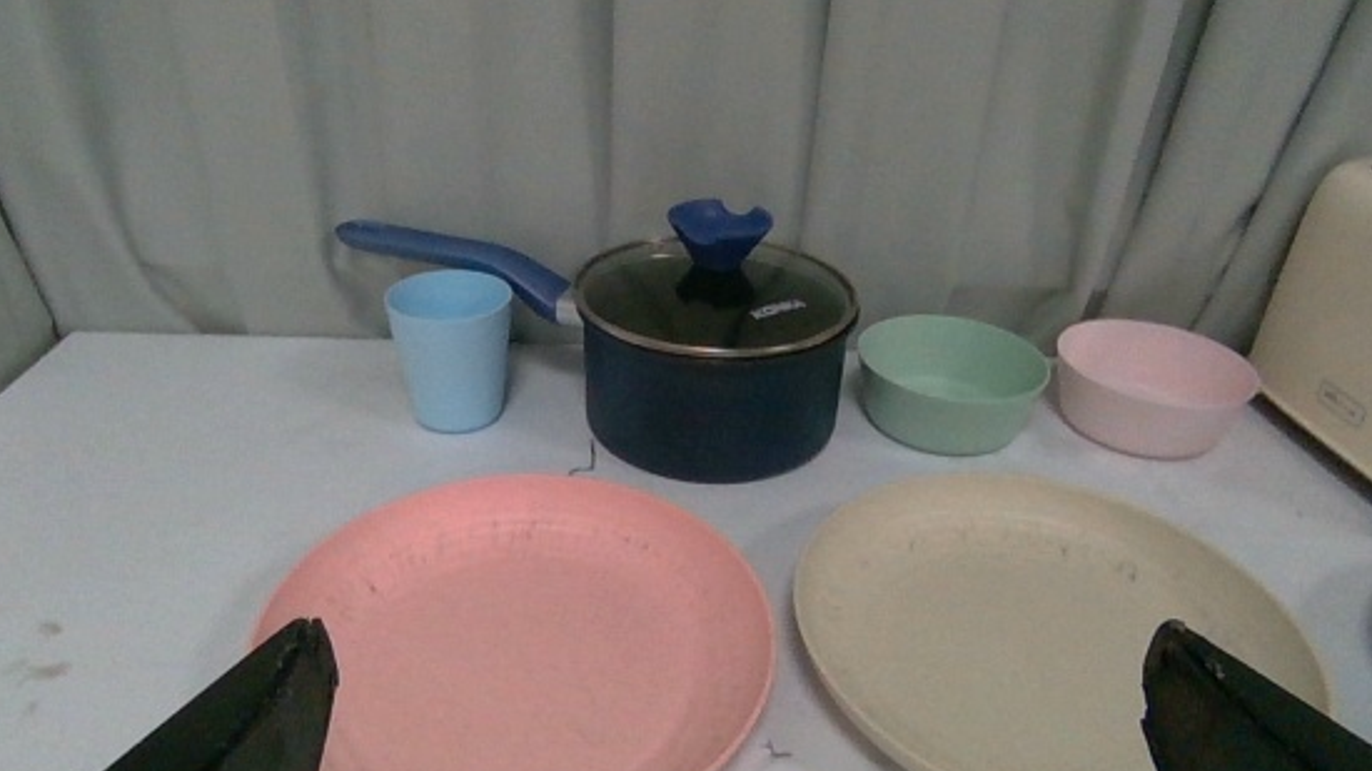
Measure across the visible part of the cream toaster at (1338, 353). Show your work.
Real size ≈ 18.1 cm
Edges: (1338, 165), (1338, 455)
Size in pixels = 455 − 165 = 290 px
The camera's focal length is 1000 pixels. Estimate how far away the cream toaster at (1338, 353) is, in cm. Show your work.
Depth = focal length × real size / size in pixels = 1000 × 18.1 / 290 = 62.4 cm
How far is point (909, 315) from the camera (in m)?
0.68
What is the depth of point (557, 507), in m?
0.53
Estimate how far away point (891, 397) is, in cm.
61.1
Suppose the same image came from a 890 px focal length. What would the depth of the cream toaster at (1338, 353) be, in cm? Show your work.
Depth = focal length × real size / size in pixels = 890 × 18.1 / 290 = 55.5 cm
